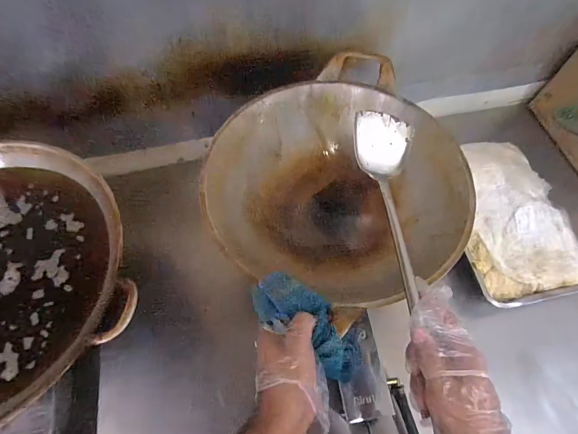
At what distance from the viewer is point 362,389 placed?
58.2cm

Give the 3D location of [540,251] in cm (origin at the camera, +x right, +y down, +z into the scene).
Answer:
(53.7, 7.4, 71.1)

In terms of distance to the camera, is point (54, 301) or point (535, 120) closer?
point (54, 301)

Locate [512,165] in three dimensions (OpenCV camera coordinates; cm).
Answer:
(50.4, -11.7, 75.0)

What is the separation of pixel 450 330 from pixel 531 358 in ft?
1.534

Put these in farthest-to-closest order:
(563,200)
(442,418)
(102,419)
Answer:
(563,200), (102,419), (442,418)

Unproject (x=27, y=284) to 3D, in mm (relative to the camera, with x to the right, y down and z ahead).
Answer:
(-404, 104, 514)

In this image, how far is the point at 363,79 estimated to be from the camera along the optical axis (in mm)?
639

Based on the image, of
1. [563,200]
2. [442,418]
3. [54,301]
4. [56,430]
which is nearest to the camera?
[442,418]

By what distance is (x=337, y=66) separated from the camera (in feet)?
2.098

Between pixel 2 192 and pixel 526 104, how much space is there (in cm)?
124.5

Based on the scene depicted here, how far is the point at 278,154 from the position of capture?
0.683 metres

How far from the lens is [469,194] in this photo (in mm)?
542

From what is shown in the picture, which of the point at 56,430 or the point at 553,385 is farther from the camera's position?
the point at 553,385

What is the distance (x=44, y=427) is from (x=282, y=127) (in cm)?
67.4

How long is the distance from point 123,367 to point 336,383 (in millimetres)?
408

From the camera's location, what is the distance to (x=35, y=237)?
1.788ft

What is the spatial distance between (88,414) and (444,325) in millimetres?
633

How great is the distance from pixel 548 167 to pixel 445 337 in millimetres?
840

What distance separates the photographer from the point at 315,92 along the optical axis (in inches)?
25.93

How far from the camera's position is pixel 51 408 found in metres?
0.564

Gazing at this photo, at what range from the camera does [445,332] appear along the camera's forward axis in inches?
14.38

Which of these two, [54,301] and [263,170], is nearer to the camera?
[54,301]
